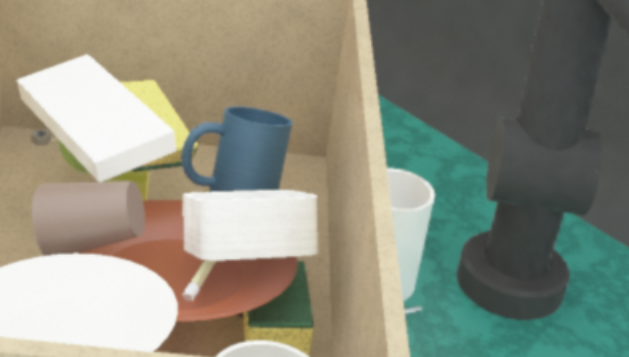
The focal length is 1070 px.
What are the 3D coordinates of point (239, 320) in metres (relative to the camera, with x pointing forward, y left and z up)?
(0.985, 0.069, -0.130)

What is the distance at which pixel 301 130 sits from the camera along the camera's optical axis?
3.988ft

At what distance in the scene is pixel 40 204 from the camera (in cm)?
88.1

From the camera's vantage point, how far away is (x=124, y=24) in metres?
1.139

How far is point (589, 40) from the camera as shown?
3.056 ft

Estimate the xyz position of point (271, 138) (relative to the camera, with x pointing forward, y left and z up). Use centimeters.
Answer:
(99.6, 4.0, 3.7)

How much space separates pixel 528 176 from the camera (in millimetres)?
967

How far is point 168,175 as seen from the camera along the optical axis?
1.166 metres

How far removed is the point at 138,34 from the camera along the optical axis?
1.146 m

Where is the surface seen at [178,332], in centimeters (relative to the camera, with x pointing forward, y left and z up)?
(96.2, 12.2, -13.8)

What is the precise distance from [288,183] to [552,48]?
0.356 m

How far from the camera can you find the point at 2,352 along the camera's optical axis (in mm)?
611

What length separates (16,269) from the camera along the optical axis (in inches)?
33.69
